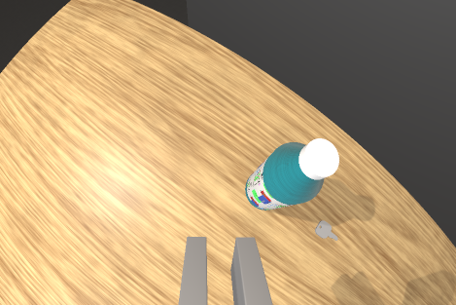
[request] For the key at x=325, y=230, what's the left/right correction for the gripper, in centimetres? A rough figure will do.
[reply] 18 cm right.
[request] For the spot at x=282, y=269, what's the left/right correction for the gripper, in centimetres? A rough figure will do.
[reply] 11 cm right.
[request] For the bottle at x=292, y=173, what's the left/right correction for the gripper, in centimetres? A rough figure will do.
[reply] 7 cm right.
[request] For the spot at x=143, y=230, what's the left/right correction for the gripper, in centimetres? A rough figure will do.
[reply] 9 cm left.
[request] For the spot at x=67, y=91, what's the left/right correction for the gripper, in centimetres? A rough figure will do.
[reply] 25 cm left.
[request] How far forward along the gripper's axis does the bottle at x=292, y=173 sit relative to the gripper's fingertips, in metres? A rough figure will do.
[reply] 0.10 m.
